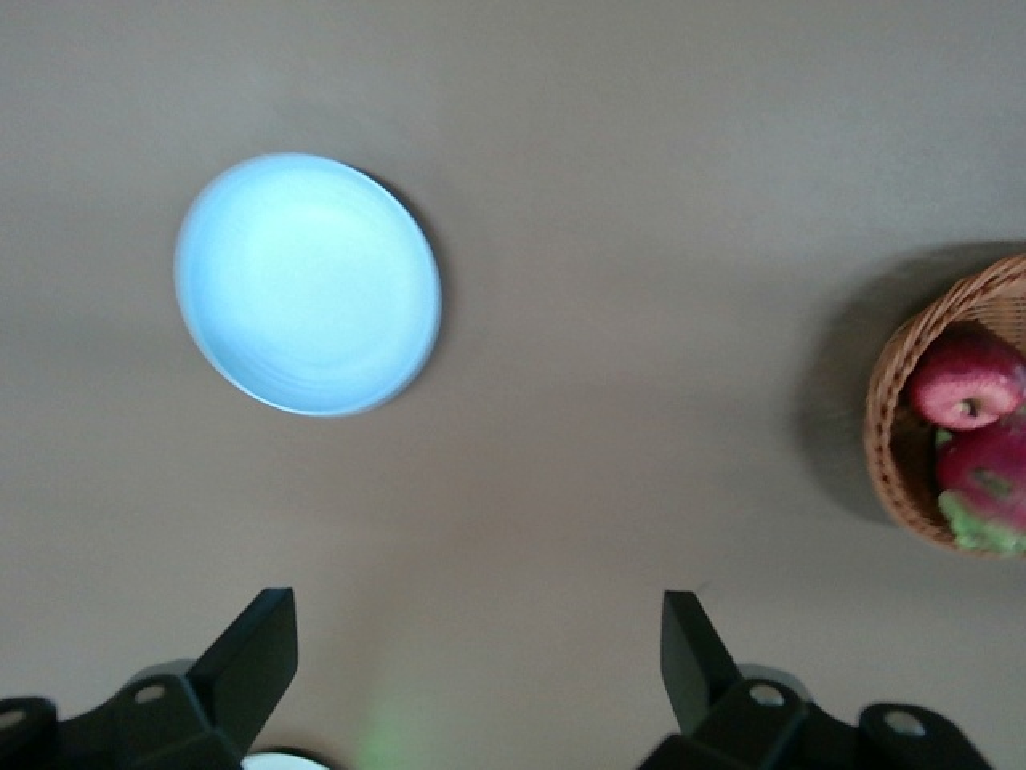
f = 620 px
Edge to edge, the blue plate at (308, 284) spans 0.202 meters.
